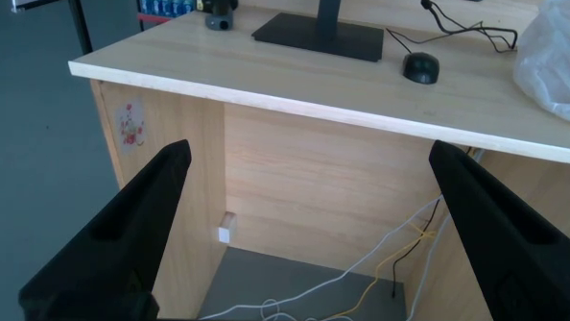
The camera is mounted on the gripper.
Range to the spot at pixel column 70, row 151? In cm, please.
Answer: The camera is 159.7 cm from the spot at pixel column 70, row 151.
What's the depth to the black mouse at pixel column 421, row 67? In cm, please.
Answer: The camera is 44.7 cm from the black mouse at pixel column 421, row 67.
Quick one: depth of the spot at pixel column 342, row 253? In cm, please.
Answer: Close to 114.4 cm.
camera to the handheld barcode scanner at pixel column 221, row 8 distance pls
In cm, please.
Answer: I'd estimate 55.8 cm.
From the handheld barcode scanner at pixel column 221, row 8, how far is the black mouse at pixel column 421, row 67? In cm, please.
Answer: Just about 36.1 cm.
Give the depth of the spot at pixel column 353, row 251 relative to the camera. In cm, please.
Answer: I'd say 112.5 cm.
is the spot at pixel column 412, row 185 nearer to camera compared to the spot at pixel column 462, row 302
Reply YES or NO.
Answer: NO
